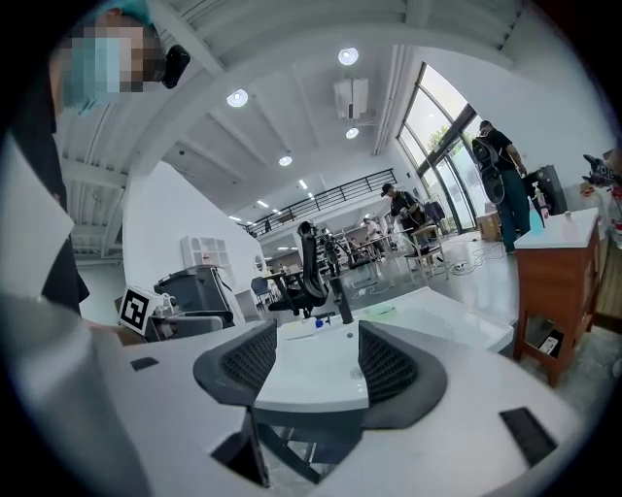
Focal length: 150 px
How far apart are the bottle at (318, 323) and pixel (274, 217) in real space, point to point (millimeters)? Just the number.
6983
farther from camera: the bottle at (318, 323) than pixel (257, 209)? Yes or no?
No
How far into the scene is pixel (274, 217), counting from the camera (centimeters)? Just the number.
697.5
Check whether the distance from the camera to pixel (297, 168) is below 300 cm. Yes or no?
No
